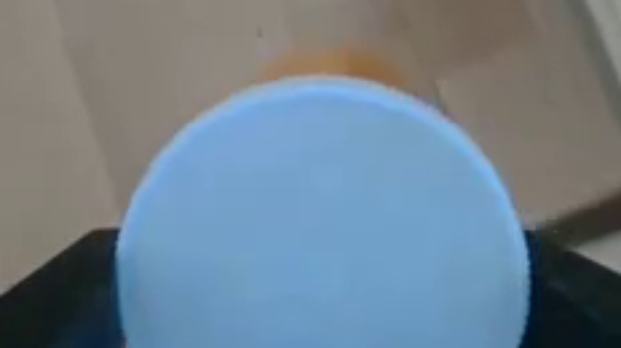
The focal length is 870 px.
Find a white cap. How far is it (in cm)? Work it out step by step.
Location: (325, 255)
Edges: (119, 277), (525, 277)
Size in pixels = 525 - 119 = 406 px
Actual size ≈ 4.3 cm
Depth = focal length × actual size / size in pixels = 870 × 4.3 / 406 = 9.2 cm
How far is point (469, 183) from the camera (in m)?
0.089
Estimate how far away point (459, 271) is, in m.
0.090
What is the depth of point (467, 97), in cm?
34.9
